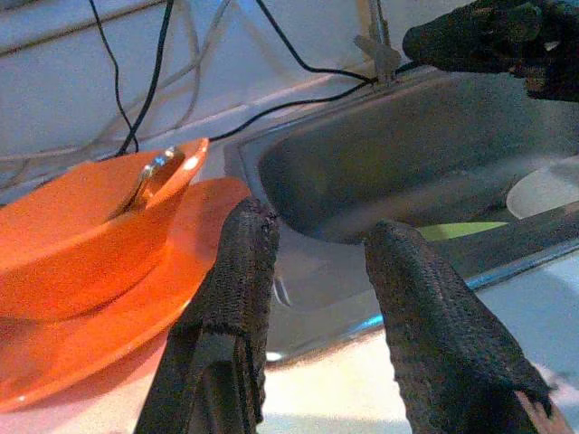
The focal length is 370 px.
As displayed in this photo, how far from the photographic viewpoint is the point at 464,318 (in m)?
0.063

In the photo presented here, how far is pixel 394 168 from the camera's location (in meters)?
0.557

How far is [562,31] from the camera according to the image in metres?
0.182

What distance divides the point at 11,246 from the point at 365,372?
27.1 centimetres

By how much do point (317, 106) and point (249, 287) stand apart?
1.763 ft

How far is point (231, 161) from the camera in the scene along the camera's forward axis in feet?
1.485

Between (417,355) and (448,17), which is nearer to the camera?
(417,355)

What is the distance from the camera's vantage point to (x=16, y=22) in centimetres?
45.9

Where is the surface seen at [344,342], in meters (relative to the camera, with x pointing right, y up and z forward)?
(0.022, -0.052, 0.152)

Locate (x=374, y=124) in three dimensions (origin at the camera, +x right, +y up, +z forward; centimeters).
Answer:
(12.0, 13.6, 52.6)

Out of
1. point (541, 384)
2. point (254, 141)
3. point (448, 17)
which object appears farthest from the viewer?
point (254, 141)

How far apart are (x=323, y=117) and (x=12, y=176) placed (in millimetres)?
468

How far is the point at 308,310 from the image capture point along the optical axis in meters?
0.171

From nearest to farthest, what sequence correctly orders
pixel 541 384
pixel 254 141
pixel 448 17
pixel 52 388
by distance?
1. pixel 541 384
2. pixel 52 388
3. pixel 448 17
4. pixel 254 141

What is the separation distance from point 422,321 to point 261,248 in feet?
0.127

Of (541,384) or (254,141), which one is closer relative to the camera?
(541,384)

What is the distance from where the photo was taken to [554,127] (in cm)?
52.5

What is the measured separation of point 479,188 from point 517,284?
450mm

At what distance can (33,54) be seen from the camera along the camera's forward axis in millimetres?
478

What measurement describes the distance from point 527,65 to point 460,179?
0.401m

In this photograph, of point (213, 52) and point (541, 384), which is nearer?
point (541, 384)

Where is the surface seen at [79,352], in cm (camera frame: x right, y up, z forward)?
(-11.3, -7.1, 19.4)

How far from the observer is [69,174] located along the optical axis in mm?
319
